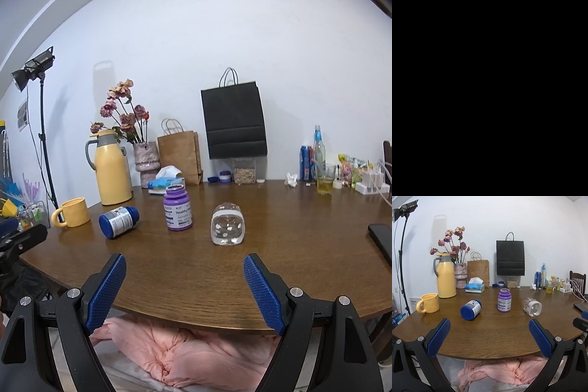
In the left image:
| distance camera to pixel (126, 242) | 39.2 centimeters |
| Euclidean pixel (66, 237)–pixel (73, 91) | 122.3 centimeters |
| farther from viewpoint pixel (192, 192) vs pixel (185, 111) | pixel (185, 111) |
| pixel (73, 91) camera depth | 101.4 centimeters |
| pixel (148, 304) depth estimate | 21.3 centimeters |
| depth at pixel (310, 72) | 63.3 centimeters |
